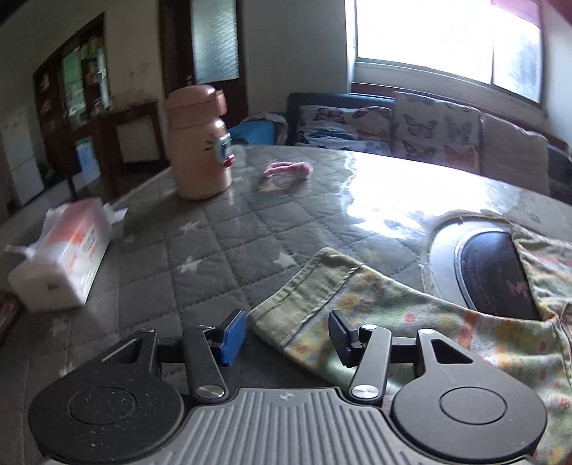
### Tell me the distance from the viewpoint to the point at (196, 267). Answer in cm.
About 23.4 centimetres

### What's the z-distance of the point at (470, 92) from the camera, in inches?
About 65.5 inches

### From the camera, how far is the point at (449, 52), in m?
About 1.601 metres

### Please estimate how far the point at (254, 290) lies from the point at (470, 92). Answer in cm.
About 267.8 centimetres

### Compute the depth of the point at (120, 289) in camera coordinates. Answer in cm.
About 21.2 centimetres

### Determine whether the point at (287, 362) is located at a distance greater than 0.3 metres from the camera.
No

